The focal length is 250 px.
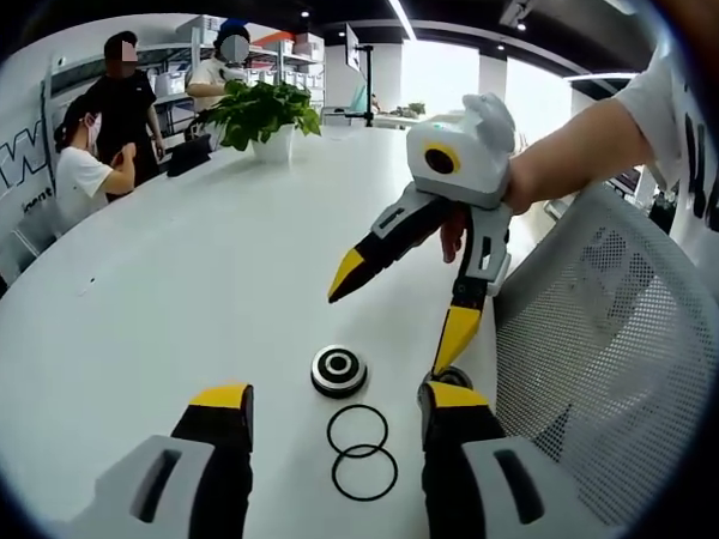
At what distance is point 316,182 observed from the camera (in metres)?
0.579

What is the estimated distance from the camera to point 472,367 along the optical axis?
204mm

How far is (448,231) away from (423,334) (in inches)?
3.99

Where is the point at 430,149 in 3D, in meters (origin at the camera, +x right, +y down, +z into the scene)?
(0.050, -0.084, 0.159)

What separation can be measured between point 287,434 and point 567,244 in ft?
1.046

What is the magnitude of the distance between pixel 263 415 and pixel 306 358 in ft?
0.210

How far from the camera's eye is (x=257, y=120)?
0.612 meters

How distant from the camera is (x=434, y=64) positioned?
343.5 centimetres

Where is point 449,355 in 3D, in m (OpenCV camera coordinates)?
(0.060, 0.056, 0.154)

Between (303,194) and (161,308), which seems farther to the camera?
(303,194)

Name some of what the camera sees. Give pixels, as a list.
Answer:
- mesh chair (604, 339)

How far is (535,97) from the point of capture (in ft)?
9.403

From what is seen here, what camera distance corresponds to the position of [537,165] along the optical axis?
0.635 ft

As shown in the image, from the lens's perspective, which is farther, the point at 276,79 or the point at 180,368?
the point at 276,79

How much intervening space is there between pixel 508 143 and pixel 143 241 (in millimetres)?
582

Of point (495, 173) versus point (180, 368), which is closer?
point (495, 173)

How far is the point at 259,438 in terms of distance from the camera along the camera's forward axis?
5.77 inches

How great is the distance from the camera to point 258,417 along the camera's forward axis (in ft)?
0.528
